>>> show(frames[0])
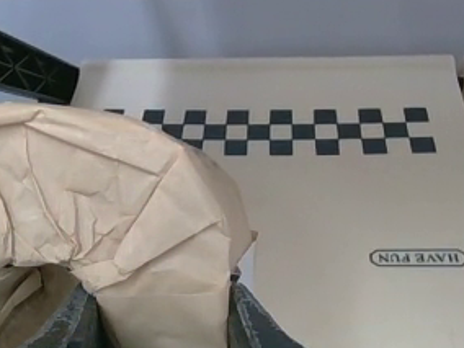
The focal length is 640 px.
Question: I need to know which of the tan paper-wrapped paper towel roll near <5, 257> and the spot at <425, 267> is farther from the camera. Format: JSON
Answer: {"answer": "spot at <425, 267>"}

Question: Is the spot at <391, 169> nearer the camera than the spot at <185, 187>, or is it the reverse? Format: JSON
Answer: {"answer": "spot at <185, 187>"}

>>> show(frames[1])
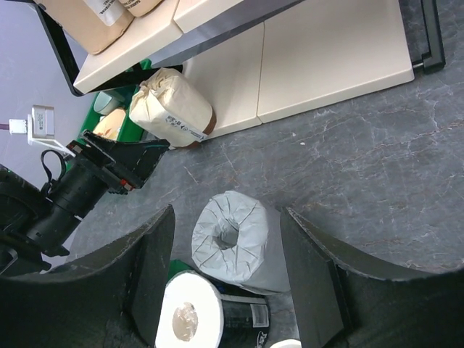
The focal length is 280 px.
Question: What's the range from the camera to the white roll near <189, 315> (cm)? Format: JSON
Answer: {"answer_cm": 31.0}

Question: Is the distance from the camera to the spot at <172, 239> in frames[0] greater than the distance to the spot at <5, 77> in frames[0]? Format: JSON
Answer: {"answer": false}

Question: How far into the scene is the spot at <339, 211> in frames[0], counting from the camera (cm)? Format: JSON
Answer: {"answer_cm": 31.7}

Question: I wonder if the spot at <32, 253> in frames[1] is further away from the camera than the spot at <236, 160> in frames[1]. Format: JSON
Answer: {"answer": false}

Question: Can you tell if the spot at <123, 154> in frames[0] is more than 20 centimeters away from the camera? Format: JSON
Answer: {"answer": false}

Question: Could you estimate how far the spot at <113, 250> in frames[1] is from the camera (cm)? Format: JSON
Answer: {"answer_cm": 9.0}

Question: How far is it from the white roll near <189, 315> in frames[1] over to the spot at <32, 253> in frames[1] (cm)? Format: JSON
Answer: {"answer_cm": 21.2}

